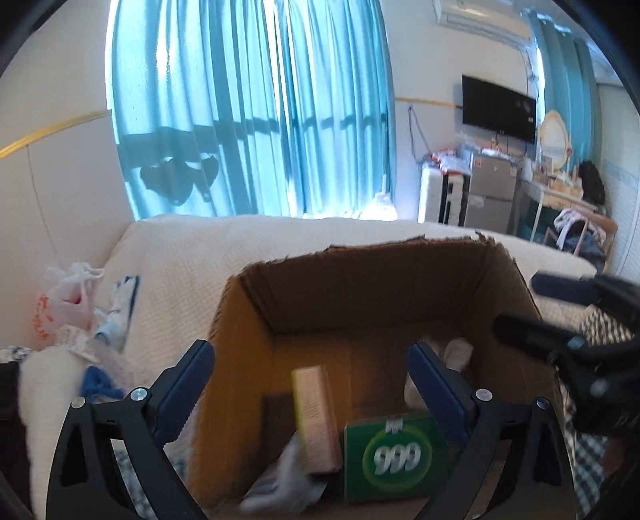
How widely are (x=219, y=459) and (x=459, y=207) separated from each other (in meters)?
1.740

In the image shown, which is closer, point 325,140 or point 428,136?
point 428,136

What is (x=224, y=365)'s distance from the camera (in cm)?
17.8

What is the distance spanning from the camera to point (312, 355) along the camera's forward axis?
0.930 ft

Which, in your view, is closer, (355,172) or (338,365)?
(338,365)

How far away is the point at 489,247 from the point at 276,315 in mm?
234

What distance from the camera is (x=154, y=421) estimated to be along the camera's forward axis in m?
0.053

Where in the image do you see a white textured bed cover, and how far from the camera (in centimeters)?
[192, 256], 45.2 centimeters

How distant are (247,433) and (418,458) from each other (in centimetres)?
15.2

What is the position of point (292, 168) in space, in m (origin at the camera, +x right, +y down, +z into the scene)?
(-0.156, -0.862, 1.937)

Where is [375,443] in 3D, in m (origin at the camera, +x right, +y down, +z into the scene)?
(0.052, 0.139, 0.159)

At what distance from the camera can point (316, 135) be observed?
1.780 meters

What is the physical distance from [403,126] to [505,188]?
0.884 meters

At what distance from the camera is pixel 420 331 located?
0.277 metres

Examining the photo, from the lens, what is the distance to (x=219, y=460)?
5.28 inches

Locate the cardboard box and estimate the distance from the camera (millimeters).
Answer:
[256,352], 243 millimeters

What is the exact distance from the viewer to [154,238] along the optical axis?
0.530 metres

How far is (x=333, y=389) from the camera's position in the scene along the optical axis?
0.252 meters

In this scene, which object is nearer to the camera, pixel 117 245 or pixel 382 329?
pixel 382 329
